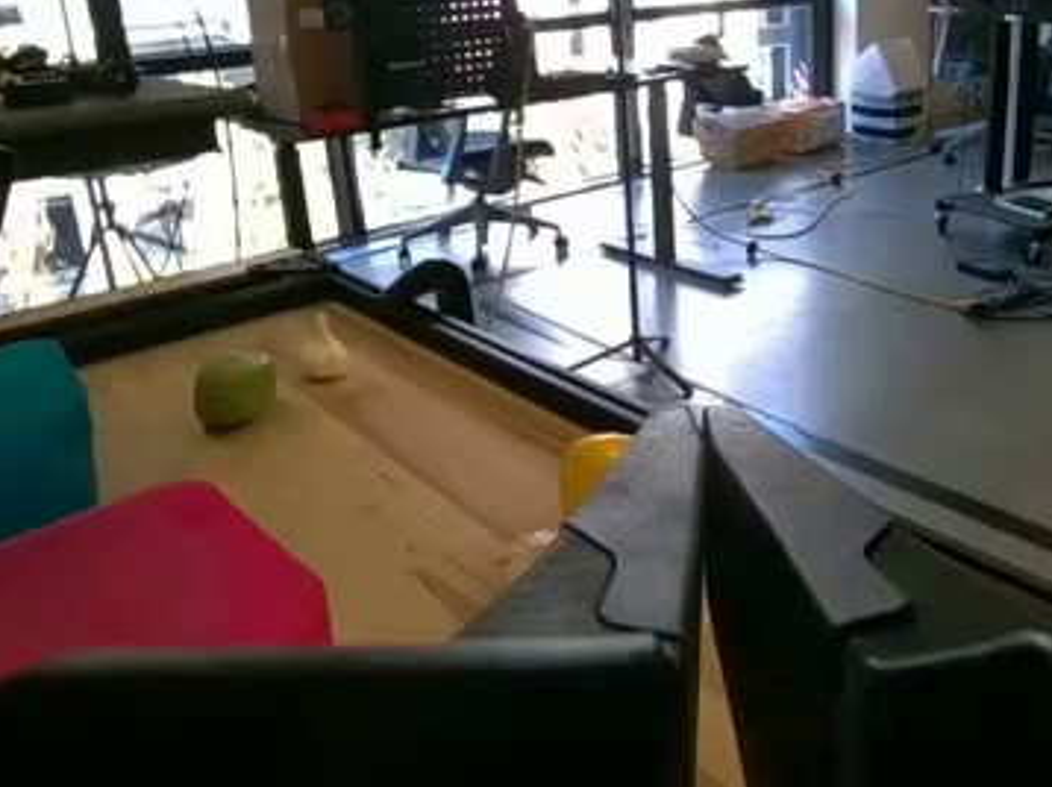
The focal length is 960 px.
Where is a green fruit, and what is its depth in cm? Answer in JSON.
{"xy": [236, 386], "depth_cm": 56.4}
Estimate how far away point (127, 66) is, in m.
1.148
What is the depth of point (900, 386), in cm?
253.2
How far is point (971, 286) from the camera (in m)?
3.145
